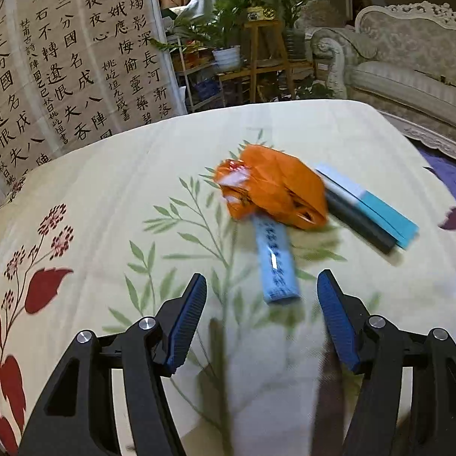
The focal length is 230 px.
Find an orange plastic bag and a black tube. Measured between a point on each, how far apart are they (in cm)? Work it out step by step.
Orange plastic bag: at (269, 180), depth ≈ 13.9 cm
Black tube: at (351, 216), depth ≈ 15.6 cm
Difference in the image plane ≈ 6.3 cm
Depth difference = 15.6 − 13.9 = 1.7 cm
Total distance = √(difference in the image plane² + depth difference²) = √(6.3² + 1.7²) = 6.5 cm
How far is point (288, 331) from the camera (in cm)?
11.6
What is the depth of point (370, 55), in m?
1.310
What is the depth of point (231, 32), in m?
0.967
